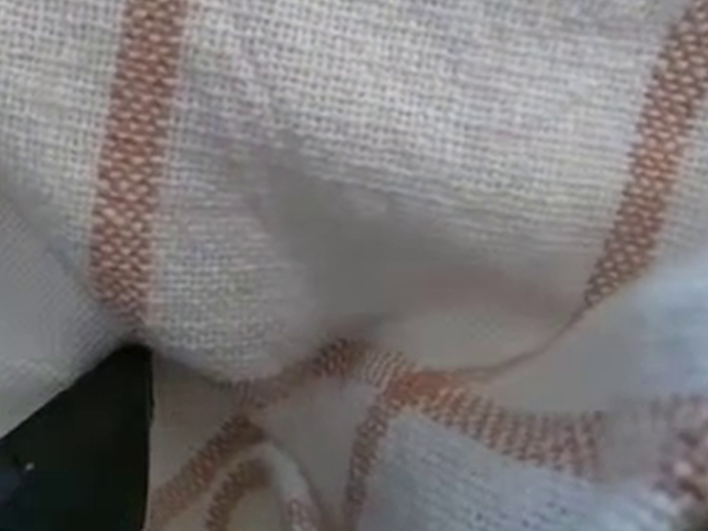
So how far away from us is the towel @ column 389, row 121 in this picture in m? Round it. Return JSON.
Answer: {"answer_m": 0.10}
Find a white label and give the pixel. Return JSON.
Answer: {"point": null}
